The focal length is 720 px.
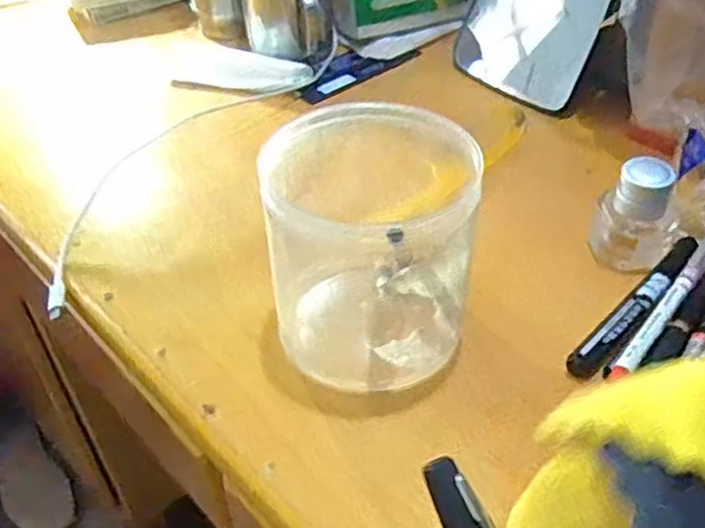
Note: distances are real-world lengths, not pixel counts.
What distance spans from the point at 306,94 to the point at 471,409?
367mm

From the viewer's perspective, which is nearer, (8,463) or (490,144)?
(490,144)

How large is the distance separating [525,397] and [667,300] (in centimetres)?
11.0

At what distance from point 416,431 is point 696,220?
253 millimetres

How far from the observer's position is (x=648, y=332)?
40.6cm

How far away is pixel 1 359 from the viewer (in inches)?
44.84

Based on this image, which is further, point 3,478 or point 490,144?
point 3,478

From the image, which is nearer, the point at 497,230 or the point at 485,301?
the point at 485,301

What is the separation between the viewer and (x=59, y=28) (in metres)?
0.759

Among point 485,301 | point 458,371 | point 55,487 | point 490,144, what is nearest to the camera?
point 458,371

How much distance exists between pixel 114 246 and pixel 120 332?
84 millimetres

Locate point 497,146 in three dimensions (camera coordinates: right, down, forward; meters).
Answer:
(0.118, -0.096, 0.584)

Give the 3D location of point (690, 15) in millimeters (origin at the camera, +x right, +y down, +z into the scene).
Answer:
(234, -172, 492)

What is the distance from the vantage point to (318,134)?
1.360 feet

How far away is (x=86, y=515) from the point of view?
44.75 inches

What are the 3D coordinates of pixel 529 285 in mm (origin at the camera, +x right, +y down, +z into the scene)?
(117, 14, 470)

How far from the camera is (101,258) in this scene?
49.4 cm

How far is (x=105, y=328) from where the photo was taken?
454mm

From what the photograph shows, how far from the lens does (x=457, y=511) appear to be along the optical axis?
0.210 metres

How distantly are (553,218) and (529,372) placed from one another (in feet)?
0.505

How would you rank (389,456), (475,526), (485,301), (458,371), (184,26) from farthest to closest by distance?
(184,26) → (485,301) → (458,371) → (389,456) → (475,526)

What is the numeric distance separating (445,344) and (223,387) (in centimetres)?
12.7

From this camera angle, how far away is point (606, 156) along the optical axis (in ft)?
1.862
